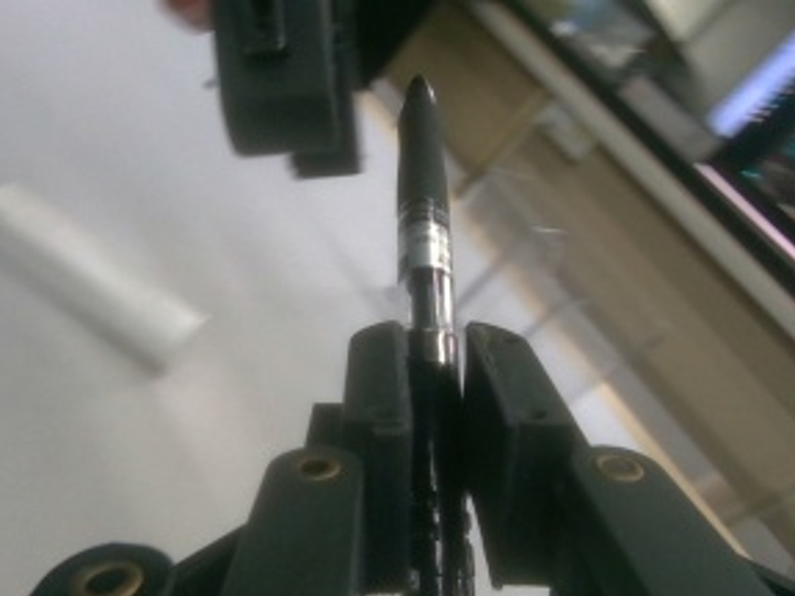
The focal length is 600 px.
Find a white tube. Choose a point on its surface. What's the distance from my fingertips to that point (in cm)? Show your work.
Where the fingertips would meet: pixel (427, 377), depth ~ 11.2 cm
White tube: pixel (131, 310), depth ~ 22.0 cm
Ahead = object depth - fingertip depth = 22.0 - 11.2 = 10.8 cm
Right of the fingertips ~ -10.0 cm
Down from the fingertips ~ -1.7 cm
Straight-line distance = sqrt(ahead**2 + right**2 + down**2) = sqrt(10.8**2 + (-10.0)**2 + (-1.7)**2) = 14.8 cm
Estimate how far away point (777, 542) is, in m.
1.586
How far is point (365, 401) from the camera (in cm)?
8.1
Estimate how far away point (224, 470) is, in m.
0.223
